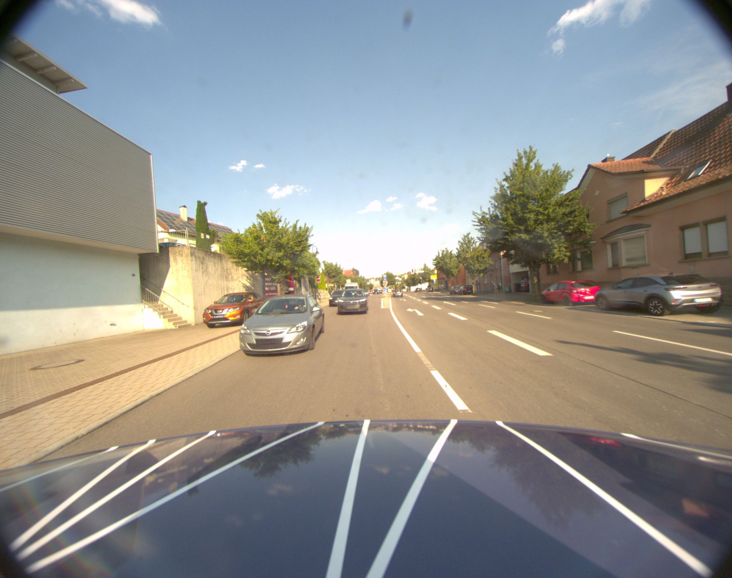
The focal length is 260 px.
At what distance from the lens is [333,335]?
943cm

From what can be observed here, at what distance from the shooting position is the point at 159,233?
43.6ft

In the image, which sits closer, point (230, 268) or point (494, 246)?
point (230, 268)

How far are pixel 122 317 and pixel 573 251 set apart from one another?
28.1 metres

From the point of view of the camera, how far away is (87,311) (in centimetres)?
1076

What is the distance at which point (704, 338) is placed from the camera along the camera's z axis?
674 cm

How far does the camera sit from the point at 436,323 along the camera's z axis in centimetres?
1133

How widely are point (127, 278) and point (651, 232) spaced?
2638 cm

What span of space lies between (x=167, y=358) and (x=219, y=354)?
1.32m

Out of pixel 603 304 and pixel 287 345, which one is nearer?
pixel 287 345

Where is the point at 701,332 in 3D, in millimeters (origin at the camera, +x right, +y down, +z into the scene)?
(9526, 1171, 7324)

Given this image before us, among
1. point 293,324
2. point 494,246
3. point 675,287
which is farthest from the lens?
point 494,246

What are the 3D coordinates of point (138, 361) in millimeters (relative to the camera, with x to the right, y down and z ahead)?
(-5994, 1822, 6730)

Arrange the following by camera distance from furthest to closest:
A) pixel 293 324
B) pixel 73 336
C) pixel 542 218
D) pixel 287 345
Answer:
1. pixel 542 218
2. pixel 73 336
3. pixel 293 324
4. pixel 287 345

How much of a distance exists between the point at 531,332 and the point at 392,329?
4737mm

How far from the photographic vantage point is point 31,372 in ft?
20.4

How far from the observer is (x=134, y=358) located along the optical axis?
279 inches

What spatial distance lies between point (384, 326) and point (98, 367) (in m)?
8.97

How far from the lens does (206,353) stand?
7266 millimetres

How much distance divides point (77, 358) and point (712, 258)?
23.5 m

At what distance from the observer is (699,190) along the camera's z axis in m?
10.5

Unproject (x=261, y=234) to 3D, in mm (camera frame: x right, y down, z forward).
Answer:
(-6733, -3659, 16366)

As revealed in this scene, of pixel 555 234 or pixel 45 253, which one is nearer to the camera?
pixel 45 253
